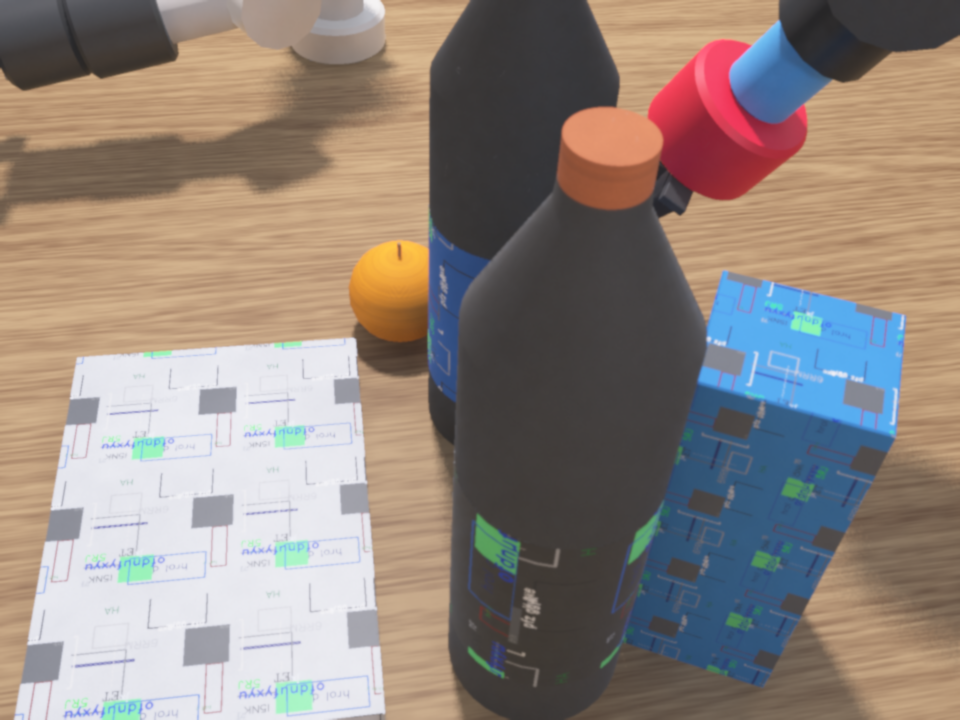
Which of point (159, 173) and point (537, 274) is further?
point (159, 173)

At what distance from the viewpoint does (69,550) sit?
53.4cm

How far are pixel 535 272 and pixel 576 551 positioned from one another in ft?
0.397

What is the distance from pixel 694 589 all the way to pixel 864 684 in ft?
0.395

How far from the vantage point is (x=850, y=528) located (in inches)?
23.22

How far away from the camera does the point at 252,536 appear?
0.545 metres

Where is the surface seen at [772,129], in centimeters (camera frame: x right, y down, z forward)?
(15.7, -12.4, 55.4)

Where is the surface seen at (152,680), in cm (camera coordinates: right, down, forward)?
(-15.5, 15.2, 48.8)

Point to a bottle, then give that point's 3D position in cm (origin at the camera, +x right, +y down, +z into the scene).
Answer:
(567,426), at (2.9, 2.2, 33.8)

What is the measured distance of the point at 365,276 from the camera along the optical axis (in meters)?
0.641

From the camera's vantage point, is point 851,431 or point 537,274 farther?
point 851,431

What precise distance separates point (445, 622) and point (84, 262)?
0.375 m

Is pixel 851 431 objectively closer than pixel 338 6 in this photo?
Yes

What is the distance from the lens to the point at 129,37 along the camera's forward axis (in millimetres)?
711

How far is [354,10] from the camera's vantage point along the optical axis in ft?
2.919

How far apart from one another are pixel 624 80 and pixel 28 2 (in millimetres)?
480

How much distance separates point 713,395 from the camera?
1.277 feet

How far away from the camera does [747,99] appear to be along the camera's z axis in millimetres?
541
